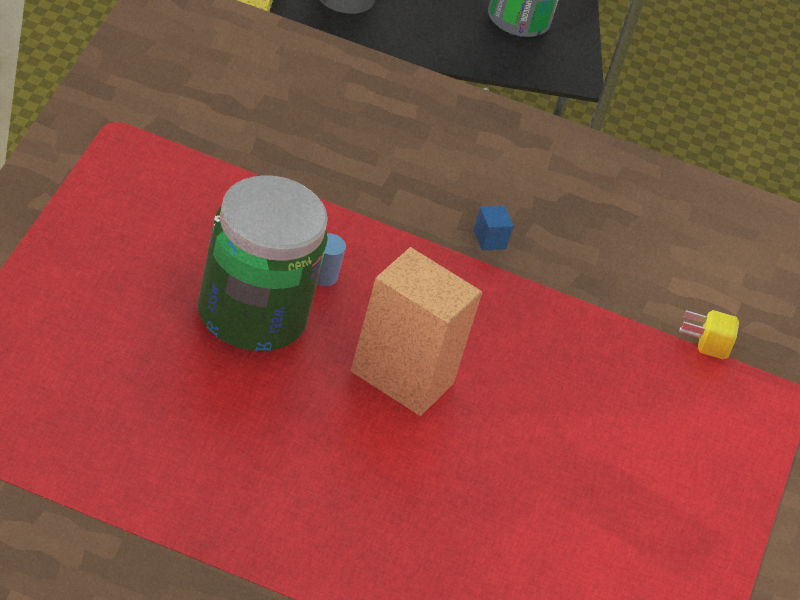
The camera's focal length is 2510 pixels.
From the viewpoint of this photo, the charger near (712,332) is 186 centimetres away.
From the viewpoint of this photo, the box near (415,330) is 173 centimetres away.
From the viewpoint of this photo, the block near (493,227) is 190 centimetres away.
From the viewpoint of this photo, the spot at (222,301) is 176 centimetres away.
